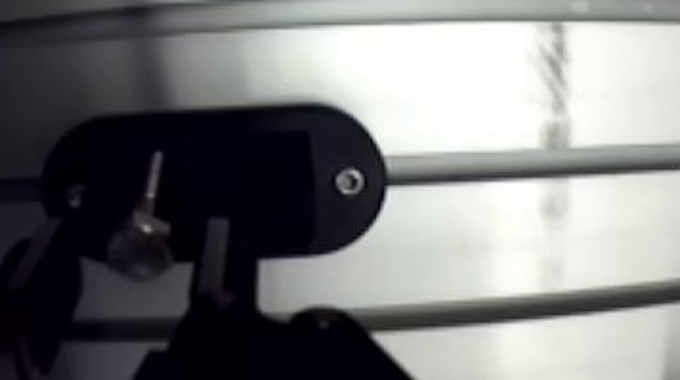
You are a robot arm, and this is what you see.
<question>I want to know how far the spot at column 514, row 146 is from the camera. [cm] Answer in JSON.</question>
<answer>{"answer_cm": 22.7}</answer>
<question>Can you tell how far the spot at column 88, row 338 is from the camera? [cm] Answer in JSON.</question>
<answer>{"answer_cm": 23.5}</answer>
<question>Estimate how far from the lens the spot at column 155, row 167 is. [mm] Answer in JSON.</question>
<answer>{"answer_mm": 199}</answer>
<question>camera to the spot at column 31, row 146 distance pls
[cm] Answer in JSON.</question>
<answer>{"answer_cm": 21.5}</answer>
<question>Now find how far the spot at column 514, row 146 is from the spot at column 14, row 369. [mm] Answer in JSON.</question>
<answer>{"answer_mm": 162}</answer>
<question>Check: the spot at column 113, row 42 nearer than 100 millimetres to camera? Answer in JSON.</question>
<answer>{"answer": false}</answer>
